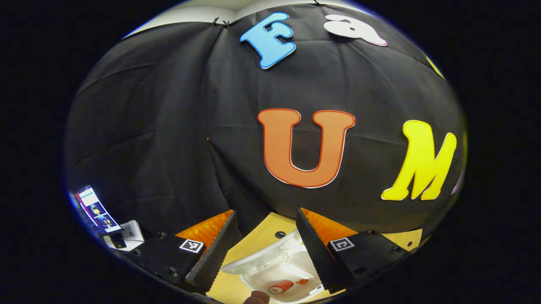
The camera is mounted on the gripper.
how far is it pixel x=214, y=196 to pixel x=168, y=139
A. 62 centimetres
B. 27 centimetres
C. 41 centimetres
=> C
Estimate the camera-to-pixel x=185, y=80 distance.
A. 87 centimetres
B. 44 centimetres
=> B
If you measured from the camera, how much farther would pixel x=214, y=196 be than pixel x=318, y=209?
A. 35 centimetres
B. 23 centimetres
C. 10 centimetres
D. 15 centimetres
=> B
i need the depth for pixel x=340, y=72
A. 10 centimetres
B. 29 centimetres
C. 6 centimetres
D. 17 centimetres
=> B
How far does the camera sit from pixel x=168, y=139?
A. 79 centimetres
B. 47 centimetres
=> B
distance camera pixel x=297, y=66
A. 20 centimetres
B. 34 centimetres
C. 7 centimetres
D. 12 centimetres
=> B
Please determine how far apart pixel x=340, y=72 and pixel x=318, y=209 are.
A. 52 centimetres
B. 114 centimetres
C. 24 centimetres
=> A
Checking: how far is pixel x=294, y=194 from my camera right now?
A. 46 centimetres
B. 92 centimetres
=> A
